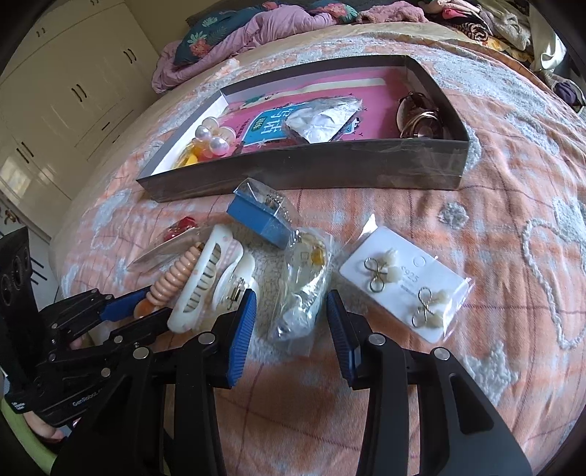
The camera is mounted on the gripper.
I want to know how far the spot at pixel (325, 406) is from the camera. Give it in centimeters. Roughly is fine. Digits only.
9

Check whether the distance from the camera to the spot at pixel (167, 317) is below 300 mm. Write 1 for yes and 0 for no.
1

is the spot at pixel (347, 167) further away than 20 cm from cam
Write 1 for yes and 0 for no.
0

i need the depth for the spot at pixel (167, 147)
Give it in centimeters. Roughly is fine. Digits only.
24

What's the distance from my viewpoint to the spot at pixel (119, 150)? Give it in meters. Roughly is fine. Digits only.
0.67

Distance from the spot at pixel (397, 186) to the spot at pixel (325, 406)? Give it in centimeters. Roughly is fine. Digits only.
14

